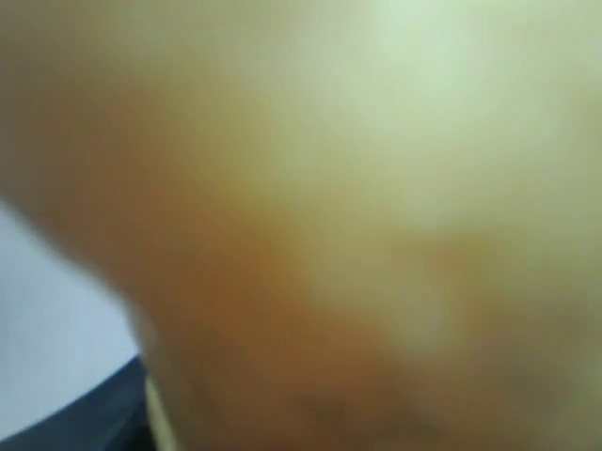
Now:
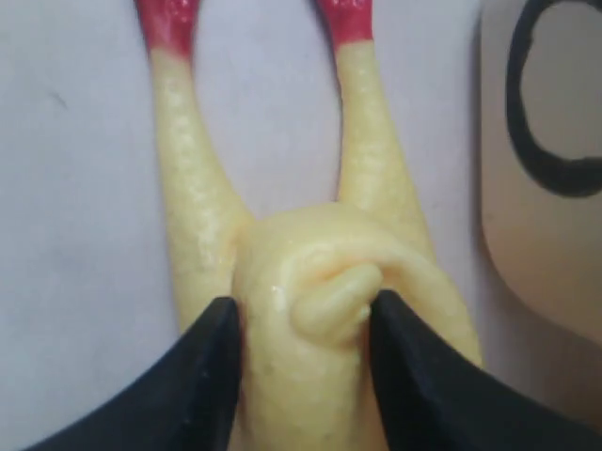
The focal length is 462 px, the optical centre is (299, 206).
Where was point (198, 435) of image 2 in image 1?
on the gripper
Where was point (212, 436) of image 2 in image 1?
on the gripper
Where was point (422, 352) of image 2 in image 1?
on the gripper
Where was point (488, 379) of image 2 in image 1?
on the gripper
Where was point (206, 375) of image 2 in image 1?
on the gripper
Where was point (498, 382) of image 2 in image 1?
on the gripper
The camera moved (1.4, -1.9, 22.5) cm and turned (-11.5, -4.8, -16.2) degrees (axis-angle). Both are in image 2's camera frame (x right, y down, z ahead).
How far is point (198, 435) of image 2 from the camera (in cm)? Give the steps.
In image 1: it moves with the camera, so can't triangulate
Depth ≈ 7.8 cm
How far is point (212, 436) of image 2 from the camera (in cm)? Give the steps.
In image 1: it moves with the camera, so can't triangulate
Depth ≈ 8.9 cm
